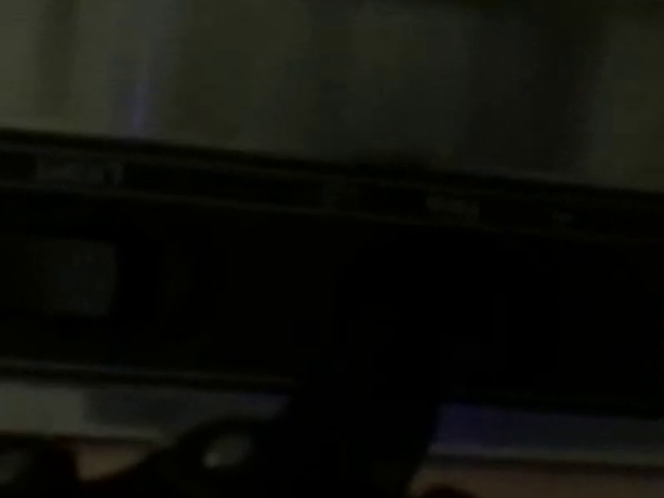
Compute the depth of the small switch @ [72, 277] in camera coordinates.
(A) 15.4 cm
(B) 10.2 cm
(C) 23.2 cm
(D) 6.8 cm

A

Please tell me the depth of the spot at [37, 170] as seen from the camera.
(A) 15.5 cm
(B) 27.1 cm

A

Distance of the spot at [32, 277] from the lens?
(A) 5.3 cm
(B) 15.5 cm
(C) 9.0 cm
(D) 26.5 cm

B

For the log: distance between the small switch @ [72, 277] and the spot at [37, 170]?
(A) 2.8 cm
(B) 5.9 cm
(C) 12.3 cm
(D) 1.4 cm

D

